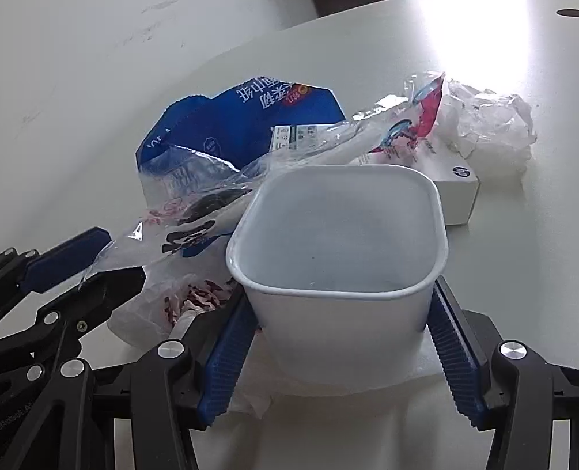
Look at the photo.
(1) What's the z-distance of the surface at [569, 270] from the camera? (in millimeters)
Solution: Depth: 138mm.
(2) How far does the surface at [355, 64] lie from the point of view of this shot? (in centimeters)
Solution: It's about 48.4cm away.
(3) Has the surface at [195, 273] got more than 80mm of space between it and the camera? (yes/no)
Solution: Yes.
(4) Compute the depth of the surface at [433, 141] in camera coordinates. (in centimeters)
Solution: It's 20.1cm away.
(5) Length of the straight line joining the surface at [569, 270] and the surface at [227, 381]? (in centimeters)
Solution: About 16.6cm apart.
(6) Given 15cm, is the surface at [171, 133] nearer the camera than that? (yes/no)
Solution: No.
